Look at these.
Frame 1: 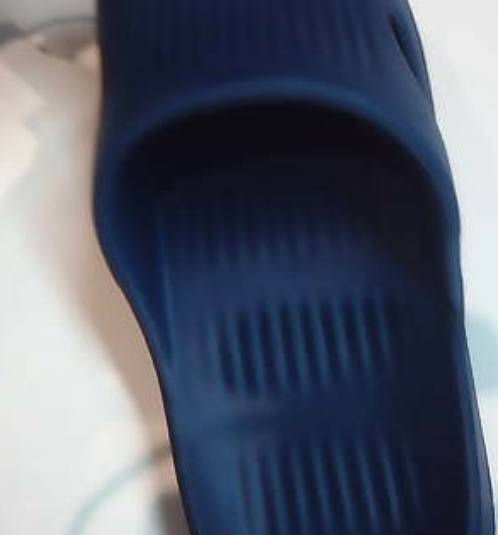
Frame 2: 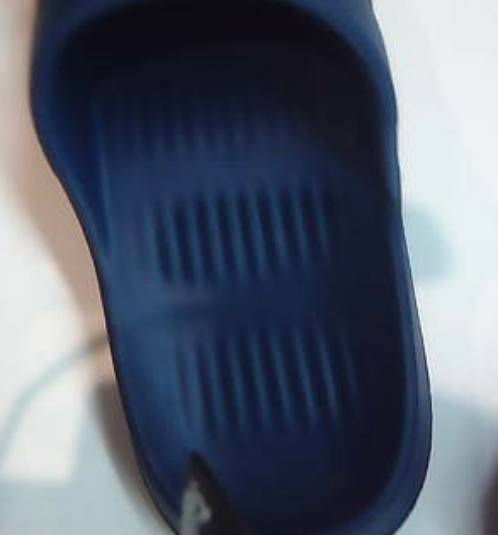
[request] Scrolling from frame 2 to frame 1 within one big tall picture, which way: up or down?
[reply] up
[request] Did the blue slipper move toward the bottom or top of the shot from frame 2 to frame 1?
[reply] bottom
